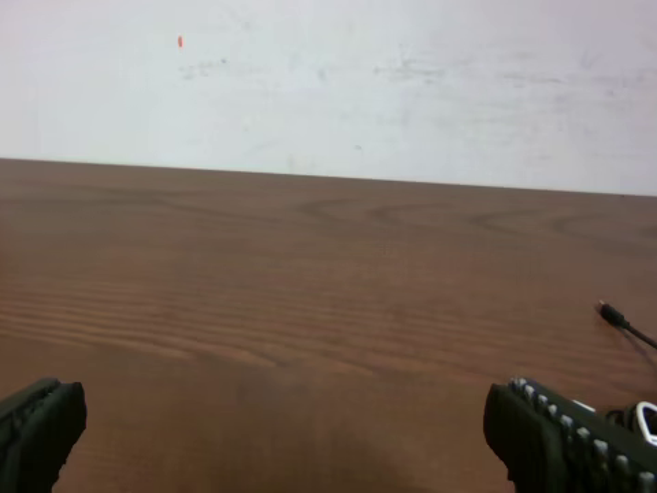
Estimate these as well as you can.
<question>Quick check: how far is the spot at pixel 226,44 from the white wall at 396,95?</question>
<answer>21.8 centimeters</answer>
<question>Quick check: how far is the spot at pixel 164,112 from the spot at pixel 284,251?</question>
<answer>28.3 centimeters</answer>
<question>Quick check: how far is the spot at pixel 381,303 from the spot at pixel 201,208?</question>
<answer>25.1 centimeters</answer>
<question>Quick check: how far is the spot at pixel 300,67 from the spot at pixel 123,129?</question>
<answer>25.8 centimeters</answer>
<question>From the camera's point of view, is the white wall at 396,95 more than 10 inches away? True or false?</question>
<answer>True</answer>
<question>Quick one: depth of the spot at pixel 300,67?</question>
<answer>54.6 centimeters</answer>
